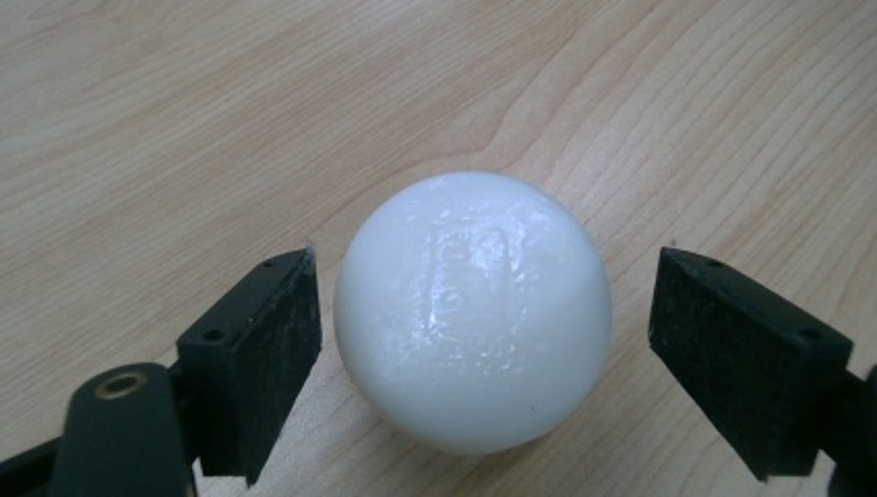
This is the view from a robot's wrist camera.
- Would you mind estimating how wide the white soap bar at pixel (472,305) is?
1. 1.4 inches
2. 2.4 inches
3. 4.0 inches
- 2
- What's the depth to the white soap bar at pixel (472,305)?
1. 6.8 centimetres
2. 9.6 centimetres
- 2
